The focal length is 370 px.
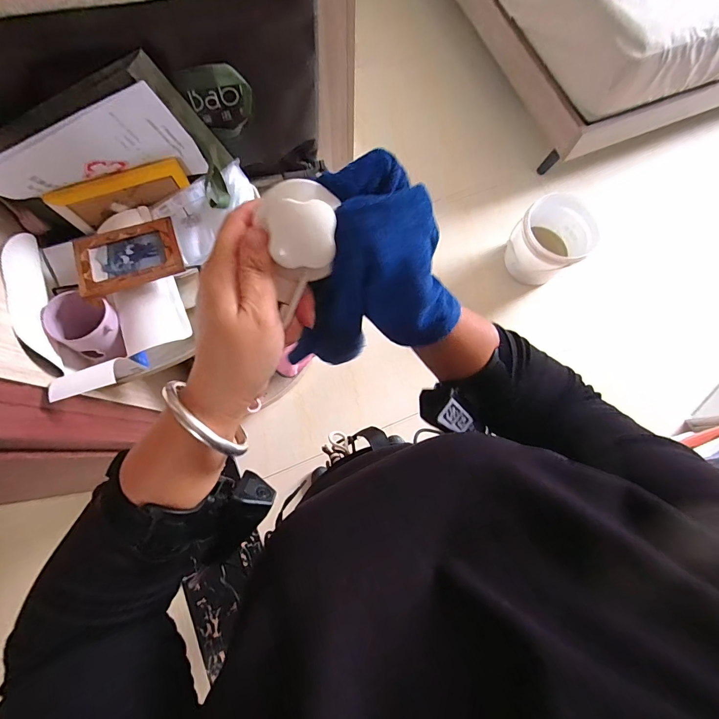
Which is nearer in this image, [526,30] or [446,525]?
[446,525]

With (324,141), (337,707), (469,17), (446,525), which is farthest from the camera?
(469,17)

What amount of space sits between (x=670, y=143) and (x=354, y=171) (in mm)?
1701

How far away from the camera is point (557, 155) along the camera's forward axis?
131.9cm

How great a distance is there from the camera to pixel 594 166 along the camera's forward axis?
4.532ft

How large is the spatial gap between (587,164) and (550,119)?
0.238 meters

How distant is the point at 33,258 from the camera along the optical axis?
59.3cm

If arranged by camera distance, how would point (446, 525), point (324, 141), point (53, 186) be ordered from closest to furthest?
point (446, 525), point (53, 186), point (324, 141)

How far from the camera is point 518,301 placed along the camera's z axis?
145.1 centimetres

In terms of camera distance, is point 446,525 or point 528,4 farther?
point 528,4

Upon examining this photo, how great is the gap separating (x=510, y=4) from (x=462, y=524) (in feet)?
5.562

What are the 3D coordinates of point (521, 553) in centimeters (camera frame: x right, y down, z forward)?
(8.6, 10.3, 19.6)

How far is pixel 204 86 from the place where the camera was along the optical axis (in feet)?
1.727

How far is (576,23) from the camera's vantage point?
3.464 feet

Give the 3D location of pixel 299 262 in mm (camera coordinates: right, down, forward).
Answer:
(-36, -59, 224)

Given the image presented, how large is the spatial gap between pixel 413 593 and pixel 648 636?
10.0 cm

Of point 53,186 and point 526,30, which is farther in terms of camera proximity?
point 526,30

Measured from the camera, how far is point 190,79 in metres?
0.514

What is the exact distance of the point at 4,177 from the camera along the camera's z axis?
496mm

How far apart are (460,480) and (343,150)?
0.865 m

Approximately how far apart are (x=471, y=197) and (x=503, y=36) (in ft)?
1.725

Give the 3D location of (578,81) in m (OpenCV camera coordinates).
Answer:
(0.672, -0.851, 1.130)

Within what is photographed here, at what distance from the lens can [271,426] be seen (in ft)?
4.416
